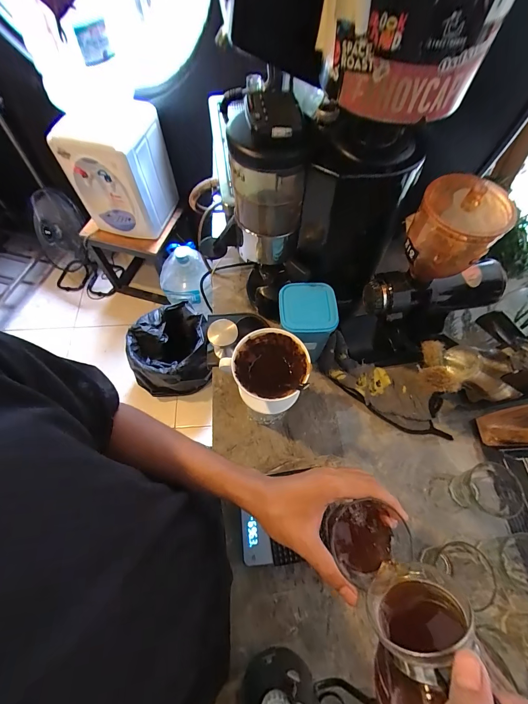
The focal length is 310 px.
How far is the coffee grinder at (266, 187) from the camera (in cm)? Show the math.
Edge pixels: (267, 88), (266, 266)
Physical size ≈ 27.5 cm
Size in the image = √((267 - 266)² + (266 - 88)²) = 178 px
Depth = focal length × physical size / size in the image = 310 × 27.5 / 178 = 47.9 cm
